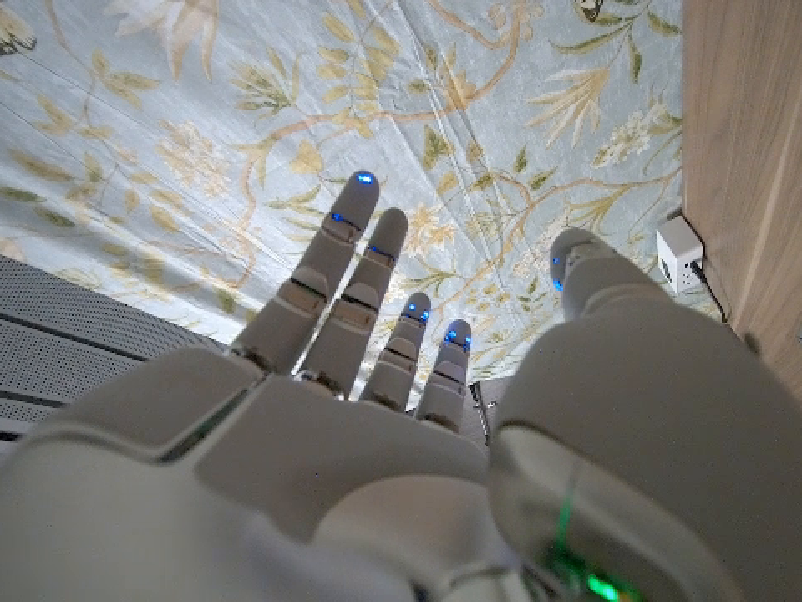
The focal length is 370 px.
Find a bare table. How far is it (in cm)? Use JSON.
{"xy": [801, 153], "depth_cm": 33.1}
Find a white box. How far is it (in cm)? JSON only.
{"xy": [679, 256], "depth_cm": 65.2}
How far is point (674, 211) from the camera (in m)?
0.661
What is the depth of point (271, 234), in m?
0.541
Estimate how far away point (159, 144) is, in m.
0.417
